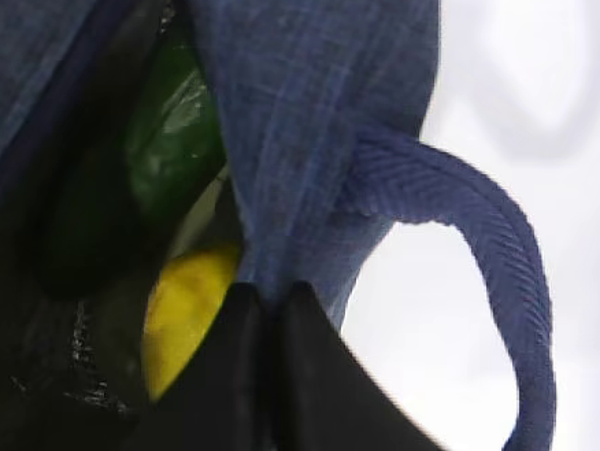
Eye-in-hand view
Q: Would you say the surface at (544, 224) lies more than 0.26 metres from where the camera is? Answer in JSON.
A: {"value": true}
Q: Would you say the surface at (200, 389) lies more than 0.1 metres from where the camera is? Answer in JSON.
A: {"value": false}
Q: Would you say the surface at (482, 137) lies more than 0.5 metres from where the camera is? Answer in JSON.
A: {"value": false}
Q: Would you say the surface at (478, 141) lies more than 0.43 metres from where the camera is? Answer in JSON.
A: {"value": false}
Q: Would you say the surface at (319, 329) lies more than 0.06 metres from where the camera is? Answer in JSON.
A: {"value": true}
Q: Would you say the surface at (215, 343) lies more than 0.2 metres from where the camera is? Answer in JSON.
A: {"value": false}
